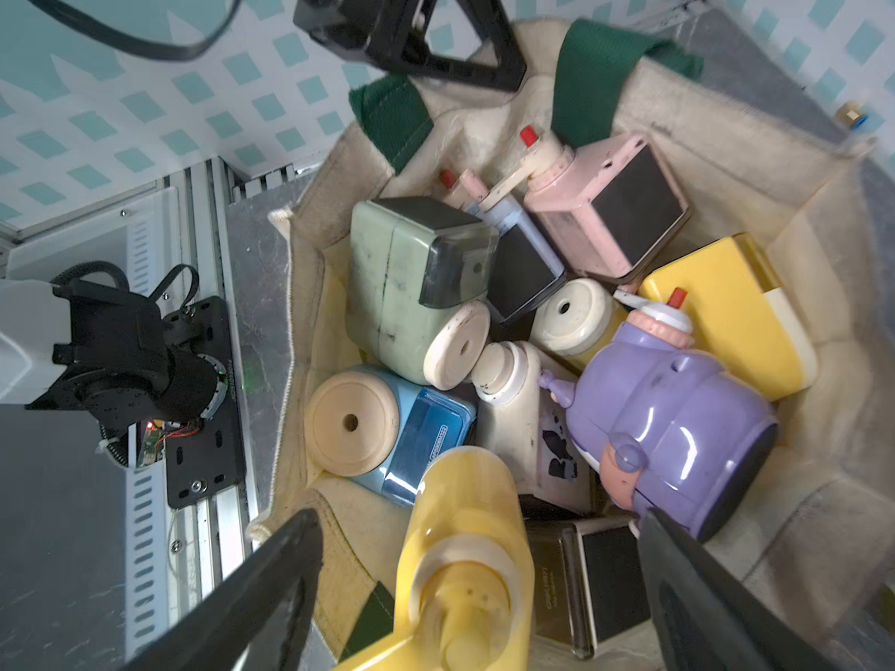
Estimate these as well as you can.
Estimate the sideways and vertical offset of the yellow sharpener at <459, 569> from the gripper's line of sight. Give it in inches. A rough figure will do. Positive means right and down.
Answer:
[+0, +1]
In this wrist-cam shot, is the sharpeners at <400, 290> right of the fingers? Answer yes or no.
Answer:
no
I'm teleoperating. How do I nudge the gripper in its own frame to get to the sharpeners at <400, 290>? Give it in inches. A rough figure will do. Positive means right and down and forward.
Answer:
[-2, -1, +4]
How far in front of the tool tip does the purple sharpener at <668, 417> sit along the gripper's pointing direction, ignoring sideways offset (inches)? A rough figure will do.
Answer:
2
